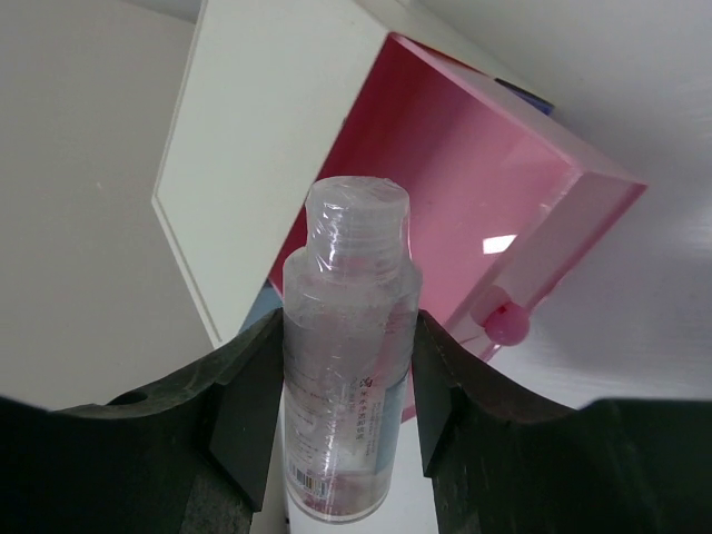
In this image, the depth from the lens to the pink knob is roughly 184 mm.
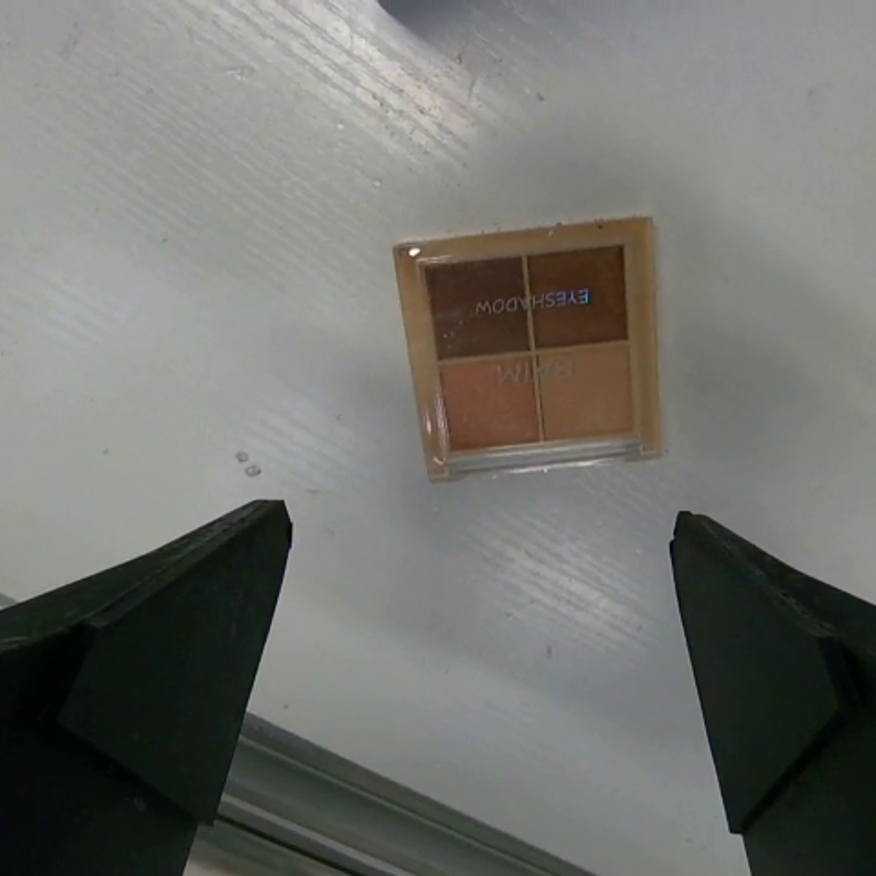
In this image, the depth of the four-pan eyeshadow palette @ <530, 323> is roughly 197 mm.
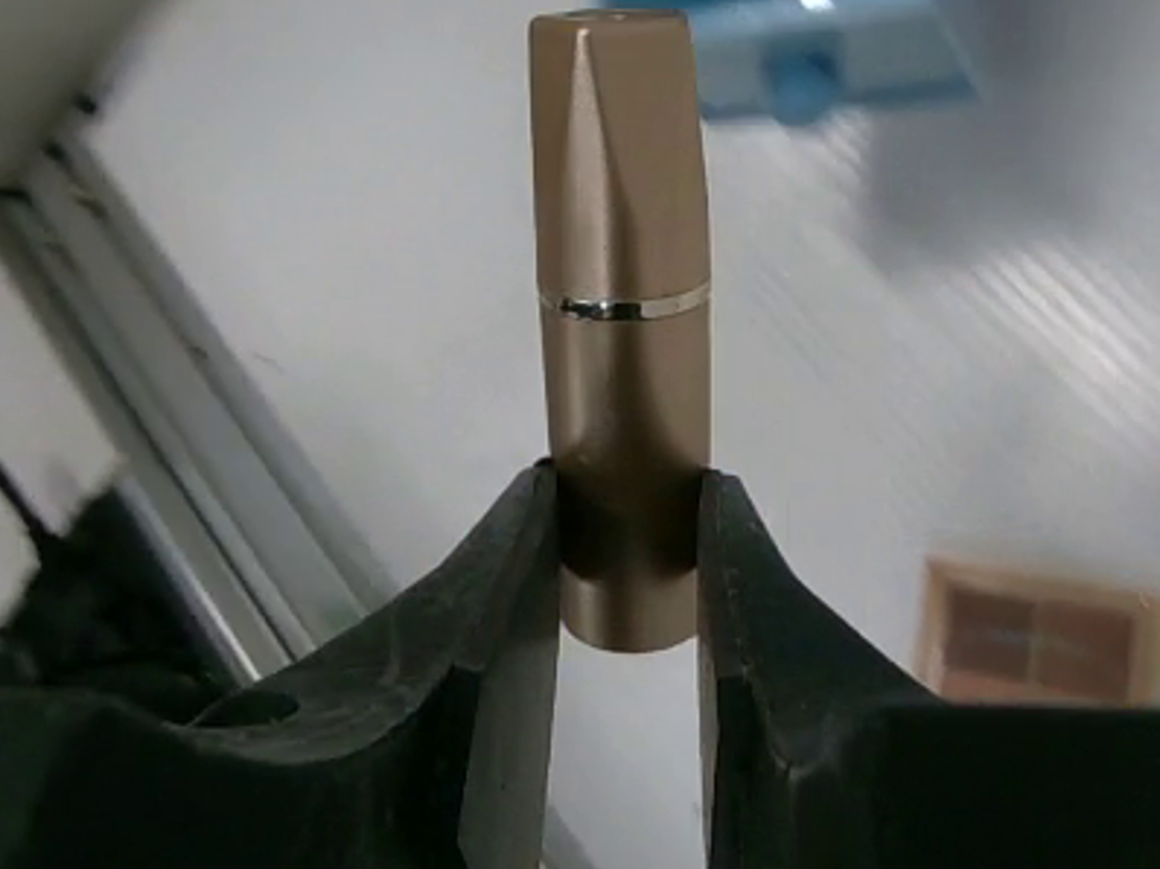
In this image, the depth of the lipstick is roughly 122 mm.
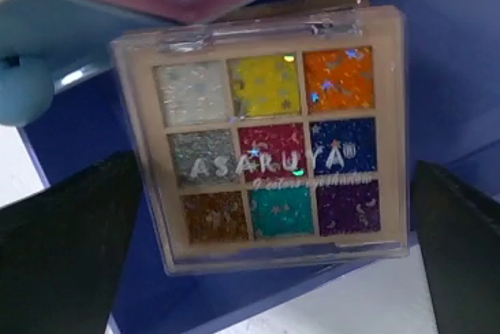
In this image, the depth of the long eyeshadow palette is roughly 133 mm.
